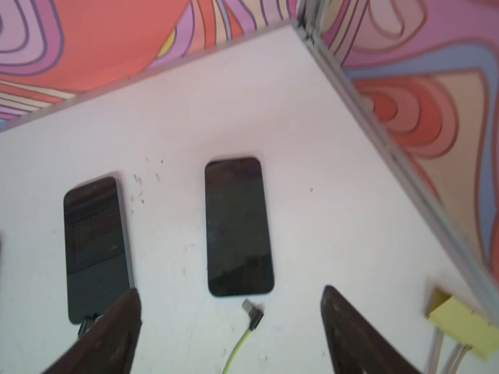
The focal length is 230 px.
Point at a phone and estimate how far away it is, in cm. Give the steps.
Pixel: (240, 266)
Edges: (206, 229), (267, 224)
Size in pixels = √((267 - 206)² + (229 - 224)²) = 61 px
True size ≈ 7.2 cm
Distance from the camera = focal length × true size / size in pixels = 230 × 7.2 / 61 = 27.1 cm
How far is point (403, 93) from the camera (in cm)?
28.5
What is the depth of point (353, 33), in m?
0.327
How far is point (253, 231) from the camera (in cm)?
26.2
